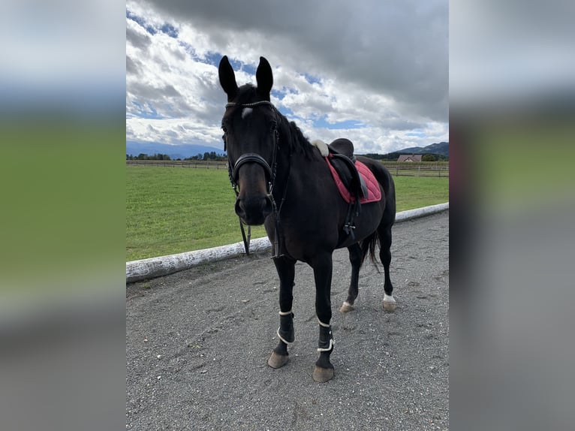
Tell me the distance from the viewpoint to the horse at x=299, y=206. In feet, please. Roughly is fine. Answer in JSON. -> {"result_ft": 7}
